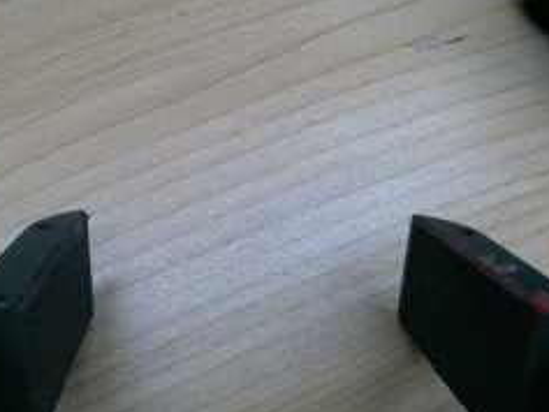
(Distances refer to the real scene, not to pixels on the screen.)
Any idea how far the spot at pixel (x=149, y=72) is from the spot at pixel (x=425, y=103)? A rough figure will do.
Answer:
76 mm
Checking: how far is the spot at pixel (x=170, y=170) from the spot at pixel (x=225, y=140)? A rough figure will do.
Answer:
17 mm
If you measured straight from the spot at pixel (x=452, y=366) to the spot at pixel (x=158, y=142) with a ruler, what would you get? A rough figure will do.
Answer:
83 mm
